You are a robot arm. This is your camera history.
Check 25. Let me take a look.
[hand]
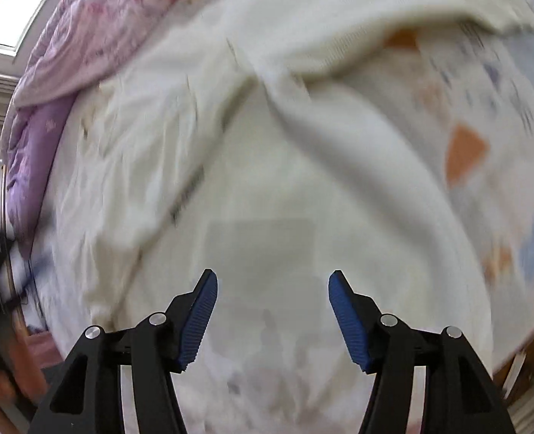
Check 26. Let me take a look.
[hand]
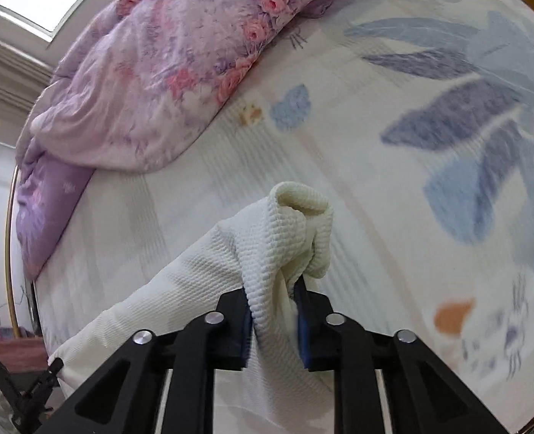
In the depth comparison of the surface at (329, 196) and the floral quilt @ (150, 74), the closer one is the surface at (329, 196).
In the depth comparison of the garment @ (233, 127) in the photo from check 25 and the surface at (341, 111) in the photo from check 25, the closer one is the surface at (341, 111) in the photo from check 25.
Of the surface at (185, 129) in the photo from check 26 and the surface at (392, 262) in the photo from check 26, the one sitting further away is the surface at (185, 129) in the photo from check 26.
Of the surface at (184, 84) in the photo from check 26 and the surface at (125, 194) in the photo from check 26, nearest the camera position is the surface at (184, 84) in the photo from check 26.
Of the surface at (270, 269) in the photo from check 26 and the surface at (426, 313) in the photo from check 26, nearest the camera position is the surface at (270, 269) in the photo from check 26.
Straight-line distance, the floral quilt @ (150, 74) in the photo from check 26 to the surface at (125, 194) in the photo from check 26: 22.5 centimeters.
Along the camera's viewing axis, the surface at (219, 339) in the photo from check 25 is 23.3 centimeters out.
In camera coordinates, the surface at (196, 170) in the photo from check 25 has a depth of 23.2 centimeters.
